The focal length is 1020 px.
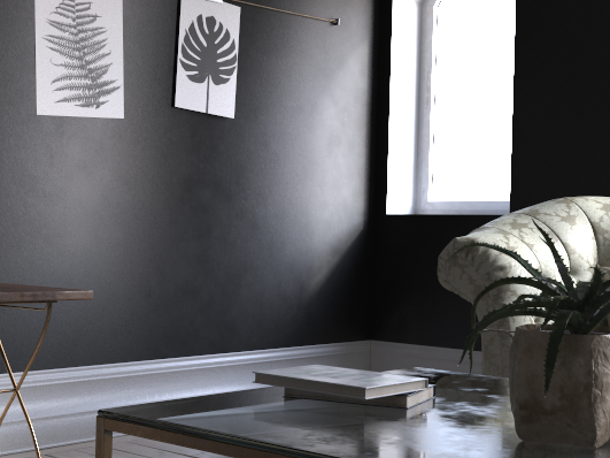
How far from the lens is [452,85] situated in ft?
20.3

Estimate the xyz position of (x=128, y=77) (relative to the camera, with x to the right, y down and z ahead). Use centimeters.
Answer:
(-81, -69, 468)

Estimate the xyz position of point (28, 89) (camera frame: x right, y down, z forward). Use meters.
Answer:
(-1.15, -0.58, 4.28)

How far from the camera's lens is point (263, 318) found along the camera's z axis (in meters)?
5.39

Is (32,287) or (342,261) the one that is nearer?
(32,287)

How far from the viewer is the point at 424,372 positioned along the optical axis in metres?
2.68

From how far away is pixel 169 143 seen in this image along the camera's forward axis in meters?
4.87

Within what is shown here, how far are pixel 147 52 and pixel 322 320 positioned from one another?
6.10 feet

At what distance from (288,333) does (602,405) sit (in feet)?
12.8

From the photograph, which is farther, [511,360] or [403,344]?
[403,344]

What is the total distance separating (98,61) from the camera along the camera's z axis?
4549mm

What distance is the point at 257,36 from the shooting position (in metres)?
5.33

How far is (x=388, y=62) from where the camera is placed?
6.08 metres

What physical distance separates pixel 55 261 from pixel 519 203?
2495mm

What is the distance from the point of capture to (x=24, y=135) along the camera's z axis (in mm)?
4268

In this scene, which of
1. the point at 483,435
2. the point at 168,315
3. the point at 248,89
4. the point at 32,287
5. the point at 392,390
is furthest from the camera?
the point at 248,89

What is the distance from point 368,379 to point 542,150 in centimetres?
355

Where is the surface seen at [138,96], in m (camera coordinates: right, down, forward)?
(-0.77, -0.61, 4.73)

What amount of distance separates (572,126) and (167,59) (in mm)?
2112

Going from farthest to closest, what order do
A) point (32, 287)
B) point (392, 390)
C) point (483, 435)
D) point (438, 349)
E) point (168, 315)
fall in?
point (438, 349) > point (168, 315) > point (32, 287) > point (392, 390) > point (483, 435)

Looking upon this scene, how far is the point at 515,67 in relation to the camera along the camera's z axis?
5522mm

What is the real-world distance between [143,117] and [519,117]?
2055 millimetres

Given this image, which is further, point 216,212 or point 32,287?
point 216,212
